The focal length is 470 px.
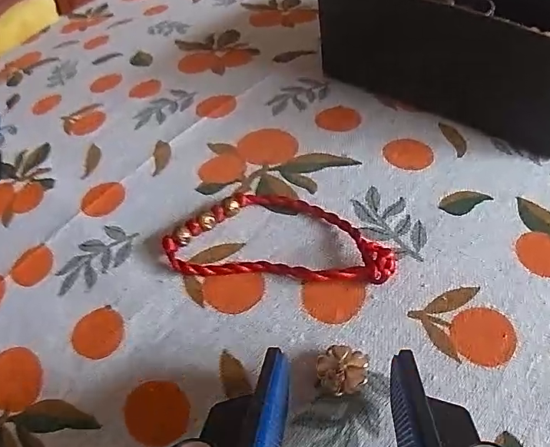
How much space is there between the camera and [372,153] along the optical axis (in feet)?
0.640

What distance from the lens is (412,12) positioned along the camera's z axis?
0.592 feet

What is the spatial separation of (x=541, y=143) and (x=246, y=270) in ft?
0.444

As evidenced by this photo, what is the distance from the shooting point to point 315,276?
154 mm

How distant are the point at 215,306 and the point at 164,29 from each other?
236 mm

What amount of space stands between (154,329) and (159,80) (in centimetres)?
16.4

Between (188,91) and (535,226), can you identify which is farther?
(188,91)

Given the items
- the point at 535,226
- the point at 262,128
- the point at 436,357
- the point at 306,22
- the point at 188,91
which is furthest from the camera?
the point at 306,22

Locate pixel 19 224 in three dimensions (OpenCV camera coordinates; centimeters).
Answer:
(-11.7, -0.1, 19.4)

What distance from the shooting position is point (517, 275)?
0.479 feet

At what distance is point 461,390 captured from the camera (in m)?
0.123

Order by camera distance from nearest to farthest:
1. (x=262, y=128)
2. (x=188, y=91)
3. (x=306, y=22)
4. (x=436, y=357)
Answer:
1. (x=436, y=357)
2. (x=262, y=128)
3. (x=188, y=91)
4. (x=306, y=22)

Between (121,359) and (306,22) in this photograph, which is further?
(306,22)

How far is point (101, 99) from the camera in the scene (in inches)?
10.09

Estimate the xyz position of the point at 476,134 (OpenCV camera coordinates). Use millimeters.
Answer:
(90, -42, 198)

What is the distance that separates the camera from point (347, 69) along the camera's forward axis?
0.744ft

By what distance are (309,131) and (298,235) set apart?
6.1 centimetres

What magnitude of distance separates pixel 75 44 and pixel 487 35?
0.294 meters

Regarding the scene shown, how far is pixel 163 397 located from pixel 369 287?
7.4cm

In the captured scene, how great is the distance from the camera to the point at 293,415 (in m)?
0.126

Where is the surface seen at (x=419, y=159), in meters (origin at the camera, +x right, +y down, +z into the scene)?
(0.059, -0.027, 0.190)

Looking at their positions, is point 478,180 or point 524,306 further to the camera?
point 478,180

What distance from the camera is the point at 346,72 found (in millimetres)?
229
